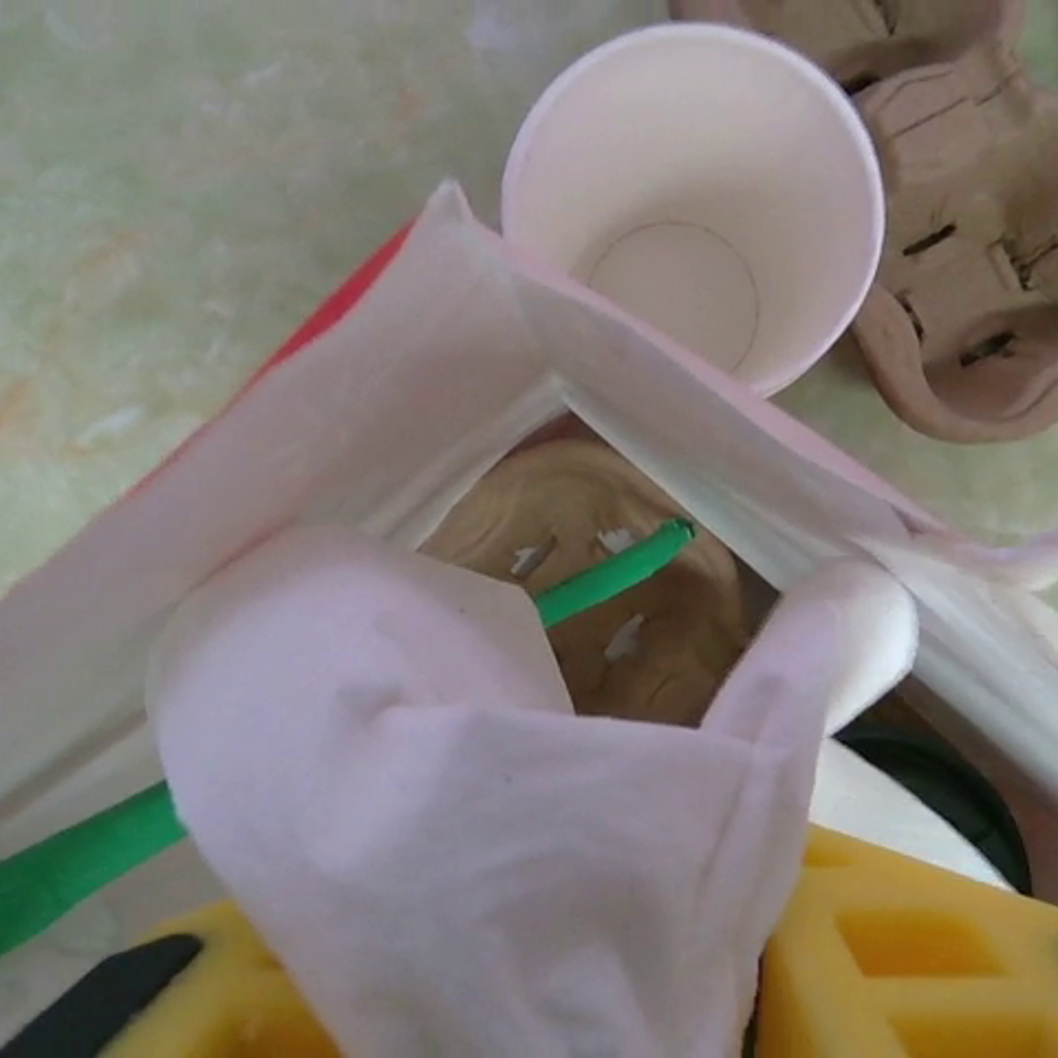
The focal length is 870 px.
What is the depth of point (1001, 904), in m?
0.07
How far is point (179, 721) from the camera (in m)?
0.07
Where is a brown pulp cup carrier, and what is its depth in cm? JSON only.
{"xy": [1030, 285], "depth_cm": 32.2}
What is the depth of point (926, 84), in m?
0.28
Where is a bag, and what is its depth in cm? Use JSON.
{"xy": [461, 347], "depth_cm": 9.5}
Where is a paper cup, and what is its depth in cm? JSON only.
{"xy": [693, 170], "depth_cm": 24.0}
